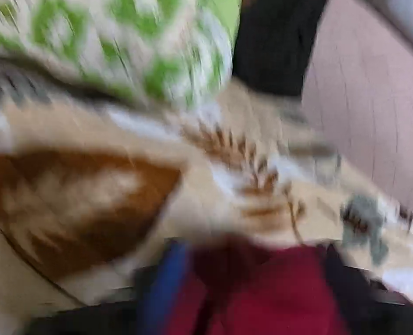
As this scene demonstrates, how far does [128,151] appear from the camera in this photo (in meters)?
0.200

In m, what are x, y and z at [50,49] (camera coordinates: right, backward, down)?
(-0.112, -0.153, -0.082)

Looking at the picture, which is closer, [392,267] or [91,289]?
[91,289]

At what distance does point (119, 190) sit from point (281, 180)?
0.174 m

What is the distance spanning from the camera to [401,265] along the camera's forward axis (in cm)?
26.8

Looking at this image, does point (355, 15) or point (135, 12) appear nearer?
point (135, 12)

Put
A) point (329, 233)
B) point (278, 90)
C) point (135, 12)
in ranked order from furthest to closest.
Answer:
point (278, 90) → point (329, 233) → point (135, 12)

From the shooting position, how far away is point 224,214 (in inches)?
8.43

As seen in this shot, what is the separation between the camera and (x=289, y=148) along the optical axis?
300 millimetres

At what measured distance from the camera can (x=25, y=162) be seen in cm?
16.5

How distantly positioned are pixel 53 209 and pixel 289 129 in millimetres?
248

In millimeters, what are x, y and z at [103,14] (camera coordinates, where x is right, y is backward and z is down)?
(-68, -142, -95)

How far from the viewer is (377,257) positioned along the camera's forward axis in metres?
0.259

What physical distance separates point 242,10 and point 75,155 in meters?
0.231

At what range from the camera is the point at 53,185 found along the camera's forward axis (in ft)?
0.567

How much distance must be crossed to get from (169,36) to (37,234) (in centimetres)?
14.9

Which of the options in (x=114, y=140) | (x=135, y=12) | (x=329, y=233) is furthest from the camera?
(x=329, y=233)

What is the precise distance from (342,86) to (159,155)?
22.2 cm

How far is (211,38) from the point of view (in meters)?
0.202

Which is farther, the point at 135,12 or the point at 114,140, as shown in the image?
the point at 114,140

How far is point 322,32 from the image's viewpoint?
0.862 feet

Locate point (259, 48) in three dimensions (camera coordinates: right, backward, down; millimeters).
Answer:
(52, -263, -126)

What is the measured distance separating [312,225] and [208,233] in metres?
0.109
